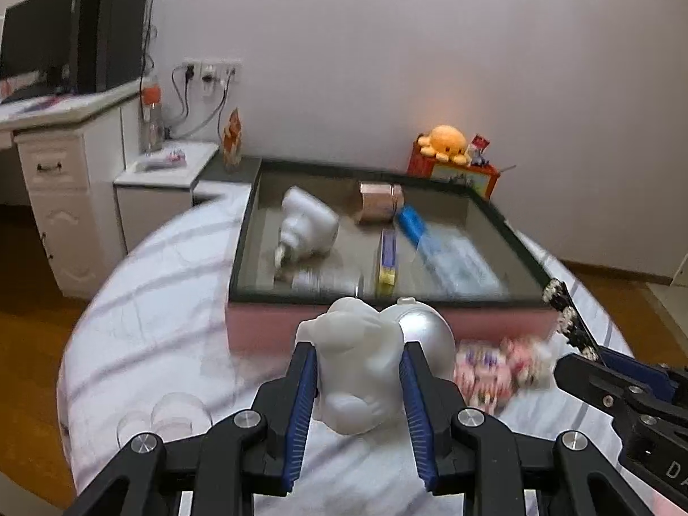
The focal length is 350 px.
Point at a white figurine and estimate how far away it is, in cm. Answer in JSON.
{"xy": [357, 343], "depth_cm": 12.3}
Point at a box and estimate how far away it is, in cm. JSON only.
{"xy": [266, 309], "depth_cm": 21.6}
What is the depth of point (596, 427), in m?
0.220
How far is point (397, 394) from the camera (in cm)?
12.1
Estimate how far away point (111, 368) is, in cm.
19.3
